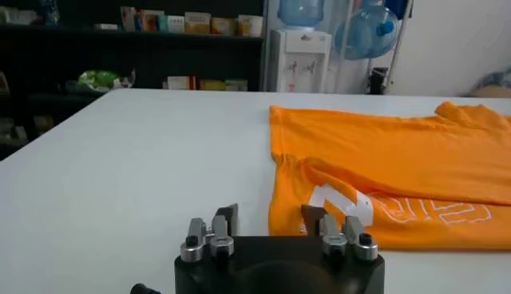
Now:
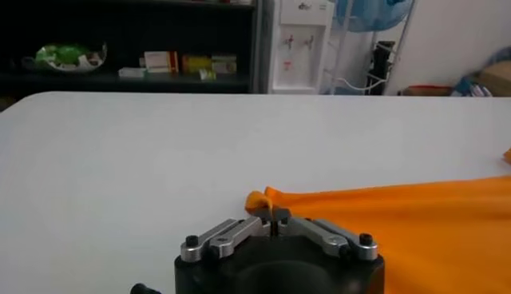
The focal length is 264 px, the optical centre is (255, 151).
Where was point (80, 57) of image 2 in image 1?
[114, 80]
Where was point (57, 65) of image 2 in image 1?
[95, 87]
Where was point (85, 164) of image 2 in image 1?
[162, 122]
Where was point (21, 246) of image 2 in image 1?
[141, 150]
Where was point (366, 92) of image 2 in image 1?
hidden
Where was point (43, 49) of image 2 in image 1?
[84, 73]
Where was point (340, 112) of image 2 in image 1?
[328, 103]
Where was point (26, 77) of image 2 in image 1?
[68, 97]
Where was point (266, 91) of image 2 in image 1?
hidden
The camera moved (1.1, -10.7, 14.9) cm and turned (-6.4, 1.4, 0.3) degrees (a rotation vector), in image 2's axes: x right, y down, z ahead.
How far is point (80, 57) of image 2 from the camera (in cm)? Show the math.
Same point in image 1: (114, 80)
Lens distortion: small
Corrected for the turn = (114, 80) rotated by (6.4, -1.4, -0.3) degrees = (100, 47)
Parallax in x = 100 - 80 = 20 px
Pixels from centre = 100 - 255 = -155 px
Depth = (focal length × move right - pixels from centre × move ahead) / parallax = (264 × 1.1 - (-155) × 14.9) / 20 = (290.4 - (-2309.5)) / 20 = 2599.9 / 20 = 130.0 cm
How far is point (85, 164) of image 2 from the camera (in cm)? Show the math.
Same point in image 1: (162, 122)
Lens distortion: small
Corrected for the turn = (162, 122) rotated by (6.4, -1.4, -0.3) degrees = (153, 92)
Parallax in y = 92 - 164 = -72 px
Pixels from centre = 92 - 151 = -59 px
Depth = (focal length × move down - pixels from centre × move ahead) / parallax = (264 × (-10.7) - (-59) × 14.9) / (-72) = (-2824.8 - (-879.1)) / (-72) = -1945.7 / (-72) = 27.0 cm
